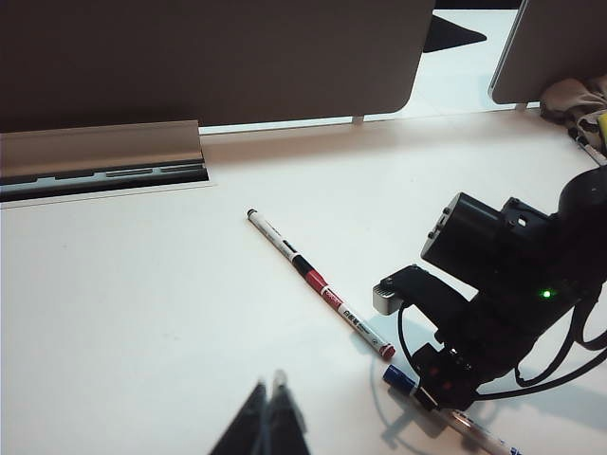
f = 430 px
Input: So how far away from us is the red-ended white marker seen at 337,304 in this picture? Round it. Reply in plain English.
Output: The red-ended white marker seen at 337,304 has a depth from the camera of 52 cm.
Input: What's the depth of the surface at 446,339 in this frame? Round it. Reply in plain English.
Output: The surface at 446,339 lies at roughly 39 cm from the camera.
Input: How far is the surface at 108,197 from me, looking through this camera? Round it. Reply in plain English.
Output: The depth of the surface at 108,197 is 65 cm.
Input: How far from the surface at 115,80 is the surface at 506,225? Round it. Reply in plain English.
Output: Straight-line distance, the surface at 506,225 to the surface at 115,80: 61 cm.
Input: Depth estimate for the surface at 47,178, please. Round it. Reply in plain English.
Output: From the lens, the surface at 47,178 is about 67 cm away.
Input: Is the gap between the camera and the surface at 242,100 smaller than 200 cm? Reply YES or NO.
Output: YES
